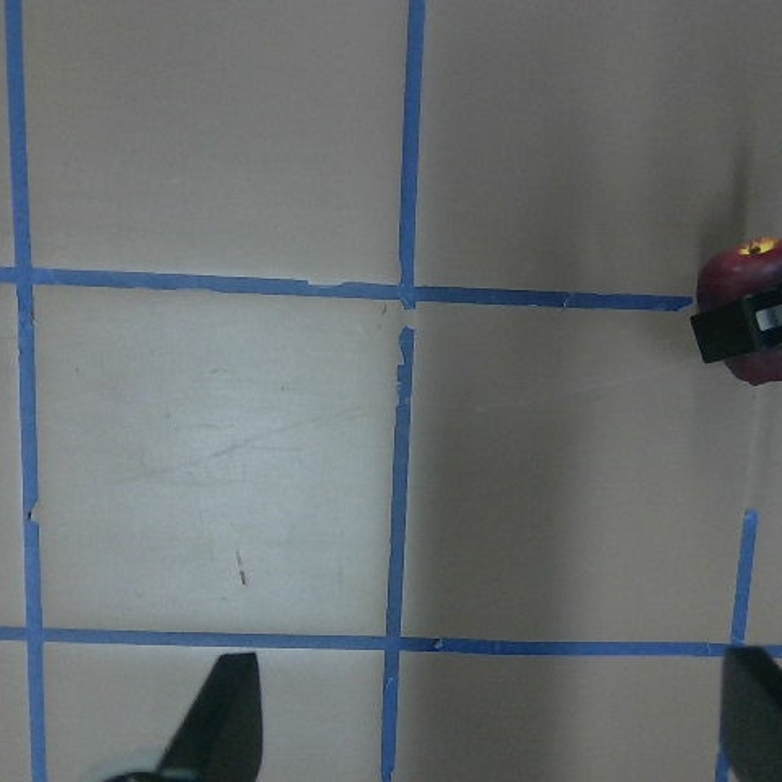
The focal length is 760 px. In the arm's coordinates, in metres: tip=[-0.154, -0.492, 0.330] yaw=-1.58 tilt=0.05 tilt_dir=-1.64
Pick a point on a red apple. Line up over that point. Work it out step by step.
Red apple: at (758, 264)
Going straight down, the gripper lands at: (426, 422)
Gap right in the picture ≈ 0.189 m
Gap up in the picture ≈ 0.095 m
Picture right, in the arm's axes = (cos(yaw), sin(yaw)) = (cos(-1.58), sin(-1.58)) = (-0.009, -1.000)
Picture up, in the arm's axes = (-sin(yaw), cos(yaw)) = (1.000, -0.009)
Move = gap right · picture right + gap up · picture up = 0.189 · (-0.009, -1.000) + 0.095 · (1.000, -0.009) = (0.093, -0.190) m
Target = tip + move = (-0.154, -0.492) + (0.093, -0.190) = (-0.061, -0.682) m
Distance to move = √(0.093² + (-0.190)²) = 0.212 m
Lined up already (within 0.02 m)? 0.212 ≥ 0.02, so no
